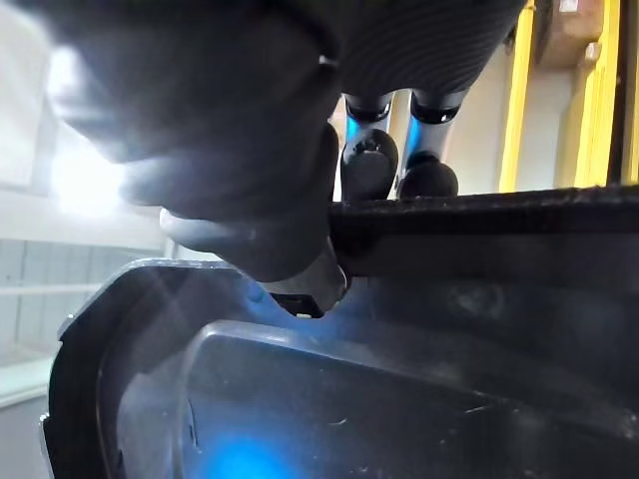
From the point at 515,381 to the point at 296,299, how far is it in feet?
0.373

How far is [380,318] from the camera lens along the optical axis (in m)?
0.122

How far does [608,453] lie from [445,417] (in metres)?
0.064

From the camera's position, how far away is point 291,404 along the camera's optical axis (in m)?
0.170

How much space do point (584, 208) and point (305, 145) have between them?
81mm

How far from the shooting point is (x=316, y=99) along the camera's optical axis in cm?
6.6

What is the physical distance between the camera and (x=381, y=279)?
116mm

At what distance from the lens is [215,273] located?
5.85 inches

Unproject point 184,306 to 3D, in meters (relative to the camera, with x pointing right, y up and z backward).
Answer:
(-0.073, -0.033, -0.173)

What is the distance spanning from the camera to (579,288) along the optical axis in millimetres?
100

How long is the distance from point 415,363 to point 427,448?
0.057 metres

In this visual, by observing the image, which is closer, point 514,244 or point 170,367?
point 514,244

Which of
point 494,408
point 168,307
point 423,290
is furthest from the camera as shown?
point 168,307

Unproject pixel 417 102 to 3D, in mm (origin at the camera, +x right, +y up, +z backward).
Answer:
(35, 49, -102)

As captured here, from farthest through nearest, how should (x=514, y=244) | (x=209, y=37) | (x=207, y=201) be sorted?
(x=514, y=244) > (x=207, y=201) > (x=209, y=37)

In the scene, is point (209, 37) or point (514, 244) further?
point (514, 244)

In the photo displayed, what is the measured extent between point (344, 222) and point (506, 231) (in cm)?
5.0

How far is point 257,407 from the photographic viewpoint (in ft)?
0.607

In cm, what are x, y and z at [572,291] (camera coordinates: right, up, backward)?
(8.5, -1.4, -9.9)

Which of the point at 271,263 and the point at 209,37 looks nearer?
the point at 209,37

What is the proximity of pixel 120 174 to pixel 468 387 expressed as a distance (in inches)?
6.43

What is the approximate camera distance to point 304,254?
0.089 m

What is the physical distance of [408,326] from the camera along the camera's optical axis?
0.397ft
